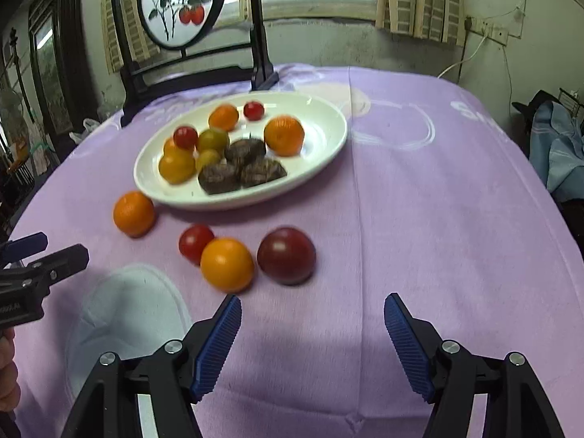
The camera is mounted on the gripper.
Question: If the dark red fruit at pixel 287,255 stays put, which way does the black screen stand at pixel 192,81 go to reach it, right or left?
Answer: right

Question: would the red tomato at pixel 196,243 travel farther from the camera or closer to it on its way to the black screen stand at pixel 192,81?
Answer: farther

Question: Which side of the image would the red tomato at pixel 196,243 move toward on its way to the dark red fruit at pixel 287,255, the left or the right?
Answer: right

